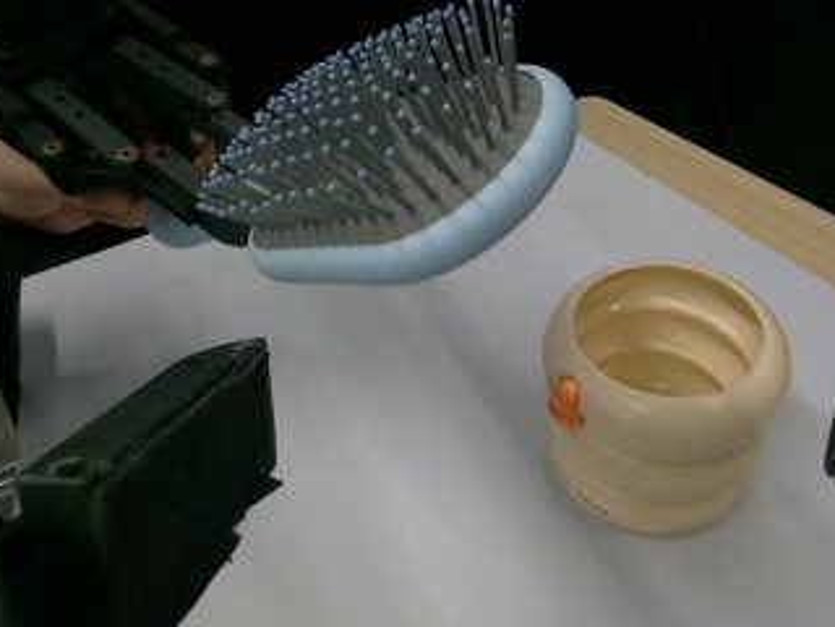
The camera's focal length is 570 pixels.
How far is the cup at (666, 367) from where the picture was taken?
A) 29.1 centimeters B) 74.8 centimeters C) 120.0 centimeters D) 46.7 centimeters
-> A
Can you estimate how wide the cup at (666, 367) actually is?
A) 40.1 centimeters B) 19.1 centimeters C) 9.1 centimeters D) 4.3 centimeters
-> C
